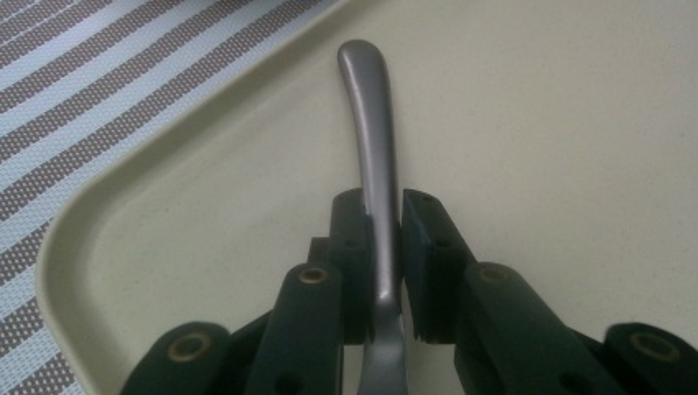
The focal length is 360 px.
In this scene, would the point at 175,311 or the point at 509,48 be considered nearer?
the point at 175,311

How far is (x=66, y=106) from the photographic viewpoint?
15.0 centimetres

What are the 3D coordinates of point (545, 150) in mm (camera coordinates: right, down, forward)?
(77, -18, 139)

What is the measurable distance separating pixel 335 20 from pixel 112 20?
105 mm

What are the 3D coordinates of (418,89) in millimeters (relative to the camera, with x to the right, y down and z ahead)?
(29, -44, 147)

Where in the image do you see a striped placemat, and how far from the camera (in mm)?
[97, 74], 155 mm

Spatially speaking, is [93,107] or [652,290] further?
[93,107]

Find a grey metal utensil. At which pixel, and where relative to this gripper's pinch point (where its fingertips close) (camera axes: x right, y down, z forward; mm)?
[366,106], offset (-4, -39, 8)

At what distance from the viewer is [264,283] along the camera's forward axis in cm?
12.6

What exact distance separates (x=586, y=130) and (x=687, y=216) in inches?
1.83

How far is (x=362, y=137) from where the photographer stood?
0.115 meters

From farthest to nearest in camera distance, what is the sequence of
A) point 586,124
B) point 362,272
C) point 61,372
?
point 586,124
point 61,372
point 362,272

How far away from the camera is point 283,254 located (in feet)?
0.421

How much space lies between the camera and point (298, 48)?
14.5 centimetres

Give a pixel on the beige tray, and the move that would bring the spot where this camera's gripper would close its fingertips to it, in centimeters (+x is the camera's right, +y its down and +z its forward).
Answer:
[577,124], offset (8.2, -3.7, 2.9)

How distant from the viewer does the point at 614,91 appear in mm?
147

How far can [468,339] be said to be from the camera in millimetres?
69

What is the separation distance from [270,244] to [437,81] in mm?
94

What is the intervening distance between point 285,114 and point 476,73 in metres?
0.081

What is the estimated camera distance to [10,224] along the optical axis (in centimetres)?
13.5
